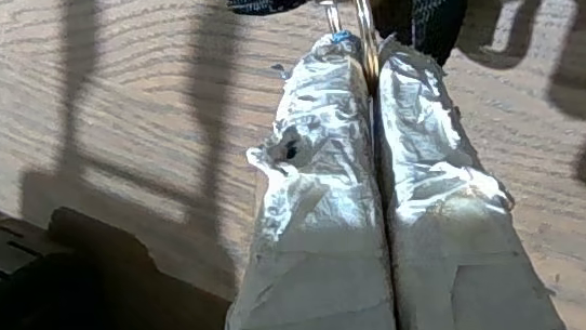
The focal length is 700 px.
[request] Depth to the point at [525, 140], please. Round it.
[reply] About 0.29 metres
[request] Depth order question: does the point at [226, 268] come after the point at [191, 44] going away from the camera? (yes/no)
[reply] Yes
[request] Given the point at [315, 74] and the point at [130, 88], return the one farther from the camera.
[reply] The point at [130, 88]
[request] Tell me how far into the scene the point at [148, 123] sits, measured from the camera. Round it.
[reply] About 0.38 metres
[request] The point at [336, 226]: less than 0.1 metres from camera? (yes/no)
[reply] Yes
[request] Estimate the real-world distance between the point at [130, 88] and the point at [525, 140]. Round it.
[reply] About 0.21 metres
